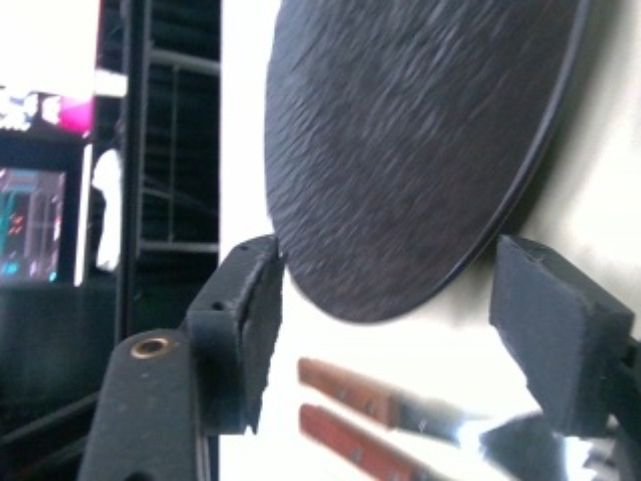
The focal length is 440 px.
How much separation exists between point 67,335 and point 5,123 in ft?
2.52

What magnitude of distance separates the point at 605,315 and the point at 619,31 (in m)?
0.08

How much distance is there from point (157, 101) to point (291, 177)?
74.18 inches

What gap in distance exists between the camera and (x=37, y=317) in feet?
4.31

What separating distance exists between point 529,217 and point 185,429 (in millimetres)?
106

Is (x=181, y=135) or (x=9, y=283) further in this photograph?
(x=181, y=135)

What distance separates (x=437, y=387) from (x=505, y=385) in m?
0.03

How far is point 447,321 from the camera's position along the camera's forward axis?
15.1 centimetres

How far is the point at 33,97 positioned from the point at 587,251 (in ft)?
6.17

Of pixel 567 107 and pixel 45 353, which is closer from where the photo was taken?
pixel 567 107

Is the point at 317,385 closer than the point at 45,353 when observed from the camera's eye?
Yes

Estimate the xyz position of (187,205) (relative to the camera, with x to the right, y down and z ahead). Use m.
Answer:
(-0.545, -0.145, 1.838)

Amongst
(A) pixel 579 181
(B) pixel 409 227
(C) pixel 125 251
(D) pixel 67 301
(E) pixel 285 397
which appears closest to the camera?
(A) pixel 579 181

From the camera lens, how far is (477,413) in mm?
138

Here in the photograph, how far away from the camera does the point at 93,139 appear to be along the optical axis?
159.7cm

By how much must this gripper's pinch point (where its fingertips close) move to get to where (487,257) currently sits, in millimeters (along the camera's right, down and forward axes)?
(36, -2, 23)

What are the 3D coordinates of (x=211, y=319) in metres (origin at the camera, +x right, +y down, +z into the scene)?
(-0.018, 0.013, 0.073)

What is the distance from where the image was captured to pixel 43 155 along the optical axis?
5.036 feet

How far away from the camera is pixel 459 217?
137 millimetres

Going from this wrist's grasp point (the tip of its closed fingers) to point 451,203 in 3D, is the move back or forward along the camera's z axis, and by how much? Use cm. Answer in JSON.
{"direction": "forward", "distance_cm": 2.8}

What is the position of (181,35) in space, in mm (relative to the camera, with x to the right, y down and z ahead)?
(-657, -977, 2109)

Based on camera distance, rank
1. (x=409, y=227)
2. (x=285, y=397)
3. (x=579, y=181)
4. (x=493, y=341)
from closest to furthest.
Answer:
(x=579, y=181)
(x=493, y=341)
(x=409, y=227)
(x=285, y=397)

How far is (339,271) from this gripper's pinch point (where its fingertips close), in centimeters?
8.3

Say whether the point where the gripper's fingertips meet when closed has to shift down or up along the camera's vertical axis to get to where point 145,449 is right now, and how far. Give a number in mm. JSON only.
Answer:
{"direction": "down", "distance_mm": 17}

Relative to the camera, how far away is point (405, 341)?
17.4cm

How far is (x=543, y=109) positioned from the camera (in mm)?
111

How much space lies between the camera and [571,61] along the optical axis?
0.342 ft
